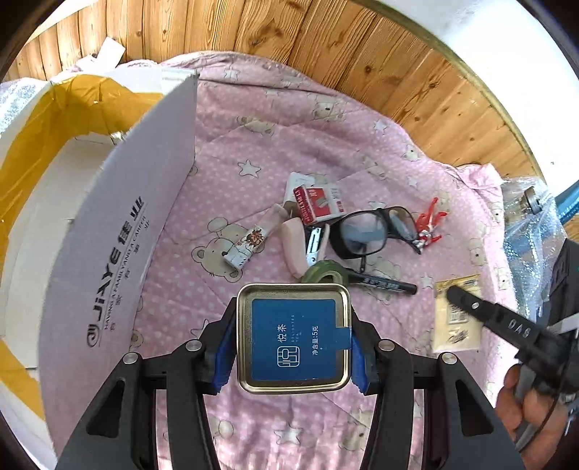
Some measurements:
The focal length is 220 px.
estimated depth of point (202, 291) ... 188 mm.
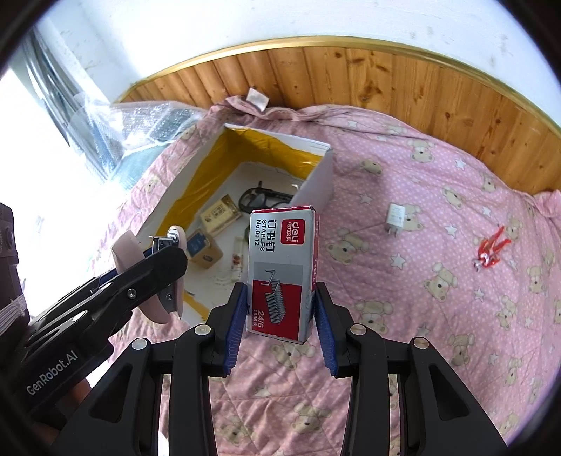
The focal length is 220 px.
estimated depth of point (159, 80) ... 580 mm.
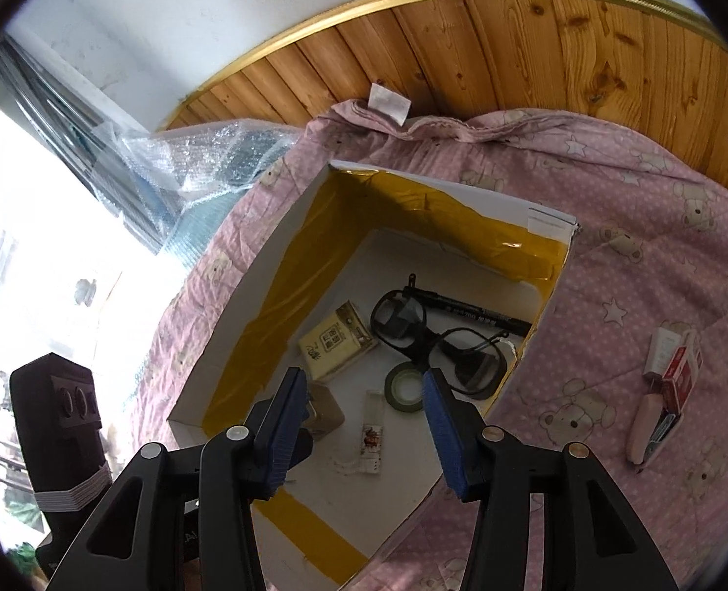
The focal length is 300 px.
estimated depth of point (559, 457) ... 65 mm.
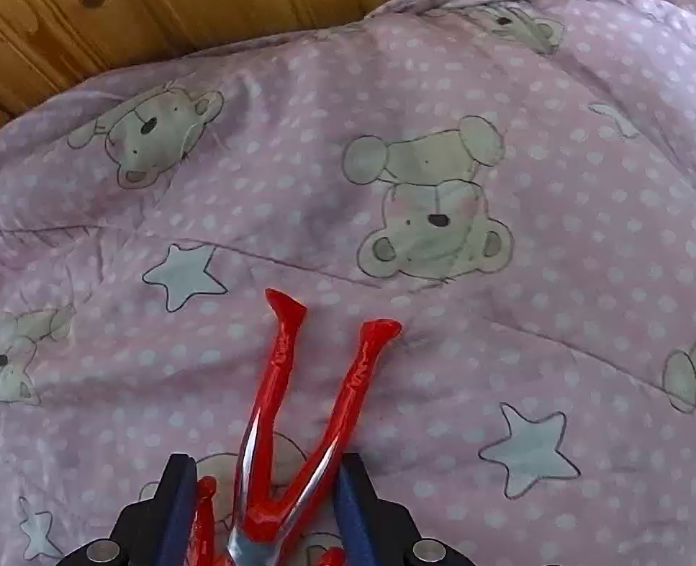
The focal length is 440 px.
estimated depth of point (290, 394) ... 128 mm.
